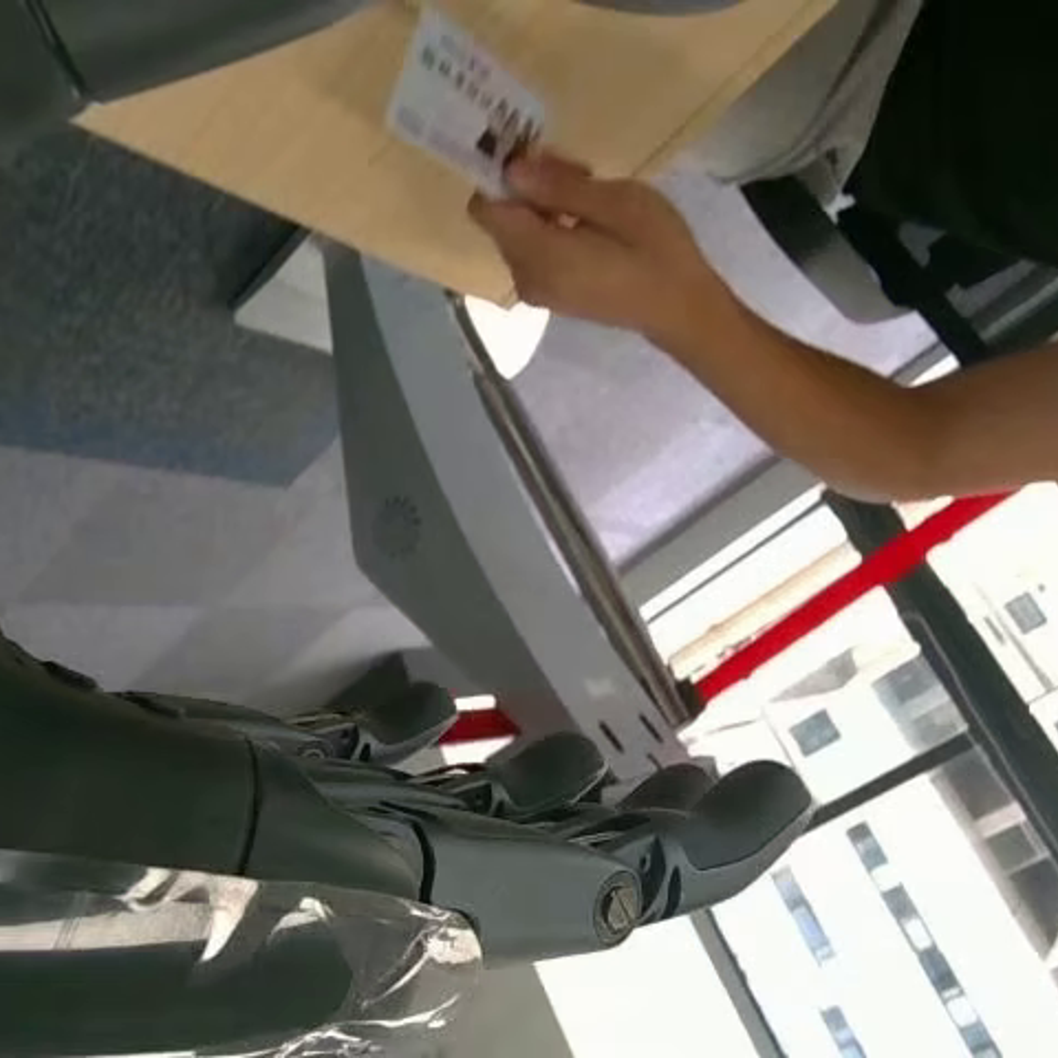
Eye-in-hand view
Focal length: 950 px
Width across the ID card at (x=463, y=106), please. Measure in cm. Reply in plain English.
The ID card at (x=463, y=106) is approximately 5.5 centimetres in width.

Calculate the distance from the worktop at (x=292, y=142) to the ID card at (x=463, y=106). Measure in cm. Reply in plain English.
The estimated distance from the ID card at (x=463, y=106) to the worktop at (x=292, y=142) is 8.7 centimetres.

At what distance from the camera does the ID card at (x=463, y=106) appear (cm)? Reply in plain English.
Looking through the camera, the ID card at (x=463, y=106) is about 46.8 centimetres away.

